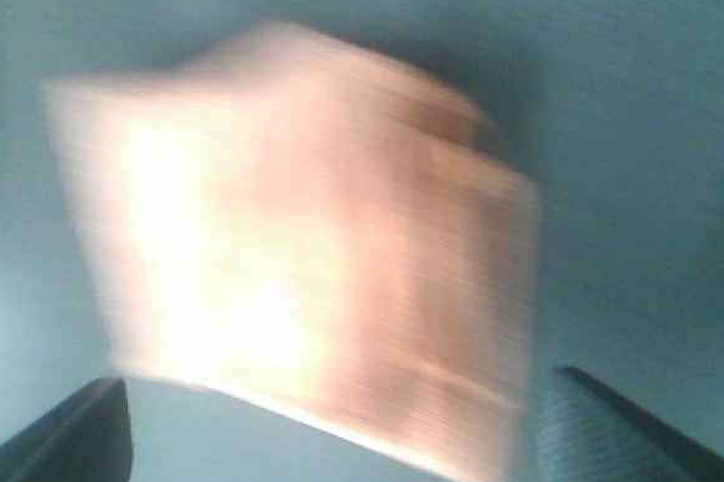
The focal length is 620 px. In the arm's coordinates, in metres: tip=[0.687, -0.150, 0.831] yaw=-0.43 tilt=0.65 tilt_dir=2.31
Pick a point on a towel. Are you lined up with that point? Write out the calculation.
Towel: pixel (305, 253)
Going straight down, the gripper lands at: (486, 332)
Error right in the image ≈ -0.070 m
Error up in the image ≈ 0.018 m
Image right, in the arm's axes = (cos(yaw), sin(yaw)) = (cos(-0.43), sin(-0.43)) = (0.909, -0.417)
Image up, in the arm's axes = (-sin(yaw), cos(yaw)) = (0.417, 0.909)
Move = error right · image right + error up · image up = -0.070 · (0.909, -0.417) + 0.018 · (0.417, 0.909) = (-0.056, 0.046) m
Target = tip + move = (0.687, -0.150) + (-0.056, 0.046) = (0.631, -0.104) m
Length of the move = √((-0.056)² + 0.046²) = 0.072 m
Lined up (within 0.02 m)? 0.072 ≥ 0.02, so no
